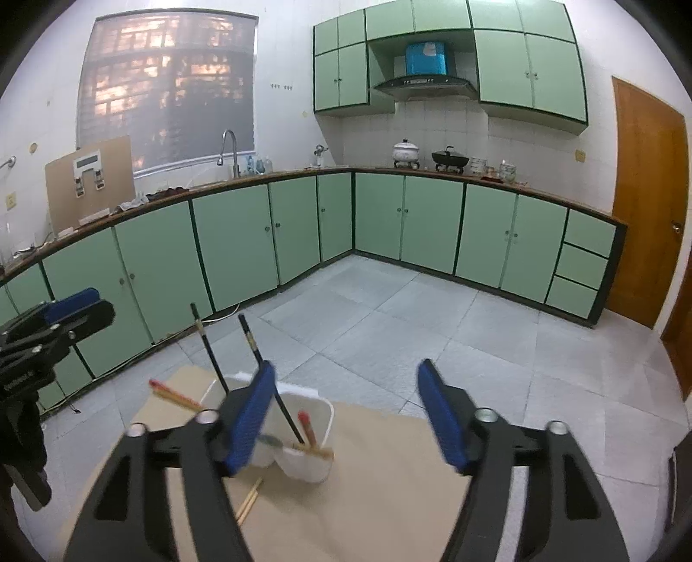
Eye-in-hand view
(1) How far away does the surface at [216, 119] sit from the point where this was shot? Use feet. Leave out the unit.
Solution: 4.8
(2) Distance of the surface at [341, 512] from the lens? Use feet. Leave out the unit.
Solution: 0.8
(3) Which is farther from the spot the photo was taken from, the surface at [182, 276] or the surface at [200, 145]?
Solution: surface at [200, 145]
